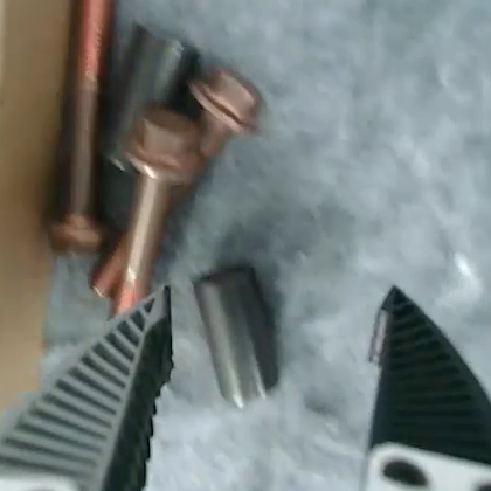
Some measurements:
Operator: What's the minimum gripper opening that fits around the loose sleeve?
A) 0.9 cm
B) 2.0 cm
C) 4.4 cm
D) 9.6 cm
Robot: B
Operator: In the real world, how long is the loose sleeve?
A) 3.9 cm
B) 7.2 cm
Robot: A
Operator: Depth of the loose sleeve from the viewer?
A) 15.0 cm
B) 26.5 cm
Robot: A
